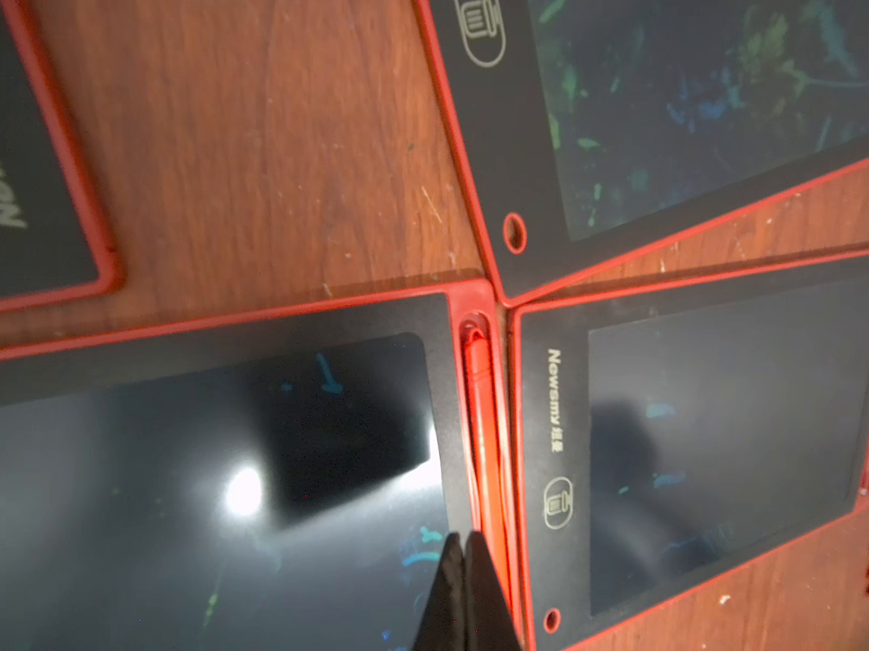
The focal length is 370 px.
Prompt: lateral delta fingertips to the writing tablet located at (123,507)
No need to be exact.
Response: The horizontal offset in the image from the tool tip to the writing tablet located at (123,507) is 9 cm left.

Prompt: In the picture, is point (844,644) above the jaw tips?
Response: No.

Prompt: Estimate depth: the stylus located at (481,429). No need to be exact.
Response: Seen from the camera, the stylus located at (481,429) lies at a depth of 12 cm.

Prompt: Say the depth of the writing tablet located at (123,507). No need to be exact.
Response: The writing tablet located at (123,507) is at a depth of 9 cm.

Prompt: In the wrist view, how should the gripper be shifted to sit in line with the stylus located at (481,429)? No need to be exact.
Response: Depth aside, aligning with the stylus located at (481,429) needs a move of 0 cm right and 1 cm up.

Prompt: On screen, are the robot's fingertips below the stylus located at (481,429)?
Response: Yes.

